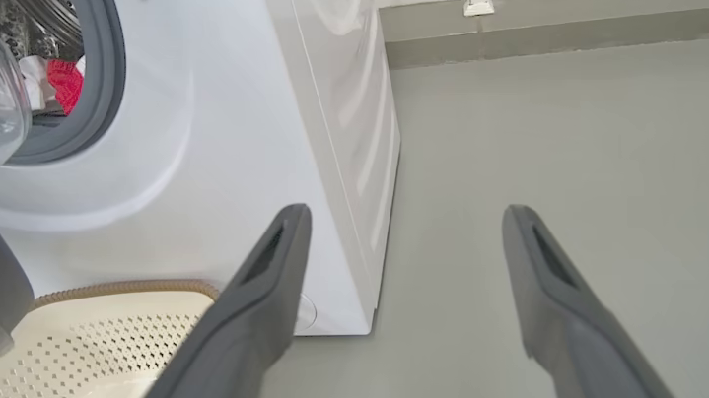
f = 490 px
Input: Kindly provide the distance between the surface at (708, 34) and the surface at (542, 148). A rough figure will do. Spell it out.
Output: Five hundred fifty-five millimetres.
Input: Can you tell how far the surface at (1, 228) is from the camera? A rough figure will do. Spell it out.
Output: Five hundred fifty-nine millimetres.
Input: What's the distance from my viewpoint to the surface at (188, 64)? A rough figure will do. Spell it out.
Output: Three hundred ninety-two millimetres.
